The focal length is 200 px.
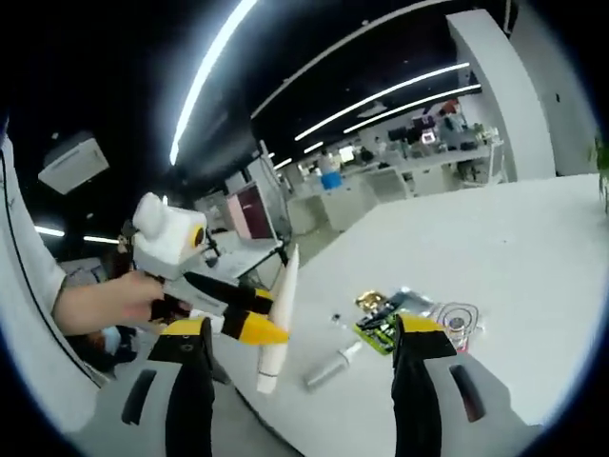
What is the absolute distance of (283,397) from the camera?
26.2cm

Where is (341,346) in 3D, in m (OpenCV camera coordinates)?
(0.078, 0.227, 0.342)

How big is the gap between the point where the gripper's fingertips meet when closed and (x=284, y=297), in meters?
0.080

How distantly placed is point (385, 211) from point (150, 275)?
1052 mm

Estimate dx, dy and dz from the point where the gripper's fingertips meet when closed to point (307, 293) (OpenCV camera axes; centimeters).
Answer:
(0.9, 13.7, 46.1)

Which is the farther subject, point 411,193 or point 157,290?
point 411,193

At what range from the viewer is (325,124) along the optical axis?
15.597 ft

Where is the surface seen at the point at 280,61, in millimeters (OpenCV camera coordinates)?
(-294, -2384, 2103)

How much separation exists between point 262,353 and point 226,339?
392 millimetres

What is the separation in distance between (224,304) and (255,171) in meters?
4.499

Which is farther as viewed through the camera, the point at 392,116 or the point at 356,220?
the point at 392,116

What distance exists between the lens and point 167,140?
2505 millimetres

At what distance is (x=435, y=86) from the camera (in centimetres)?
312.7

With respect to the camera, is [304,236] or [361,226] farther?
[304,236]

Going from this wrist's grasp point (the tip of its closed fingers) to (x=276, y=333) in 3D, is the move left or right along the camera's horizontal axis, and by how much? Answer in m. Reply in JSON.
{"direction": "left", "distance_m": 0.035}

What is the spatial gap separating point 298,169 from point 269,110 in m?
2.008

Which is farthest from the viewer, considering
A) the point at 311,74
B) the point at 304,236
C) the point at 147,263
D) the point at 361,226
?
the point at 304,236

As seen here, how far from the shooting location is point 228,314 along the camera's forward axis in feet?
0.553

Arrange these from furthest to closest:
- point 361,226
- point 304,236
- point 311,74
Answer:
point 304,236
point 311,74
point 361,226

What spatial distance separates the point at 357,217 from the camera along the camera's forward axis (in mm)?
2802

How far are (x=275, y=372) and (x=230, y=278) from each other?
129 millimetres

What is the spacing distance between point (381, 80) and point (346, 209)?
2994 millimetres

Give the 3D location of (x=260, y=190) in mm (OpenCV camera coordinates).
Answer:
(-143, -137, 691)

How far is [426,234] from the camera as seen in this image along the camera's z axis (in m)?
0.592

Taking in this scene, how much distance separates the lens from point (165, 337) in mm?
74

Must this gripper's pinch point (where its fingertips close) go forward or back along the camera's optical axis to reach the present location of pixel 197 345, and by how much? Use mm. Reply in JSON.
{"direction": "back", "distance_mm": 54}

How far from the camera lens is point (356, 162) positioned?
4.929 meters
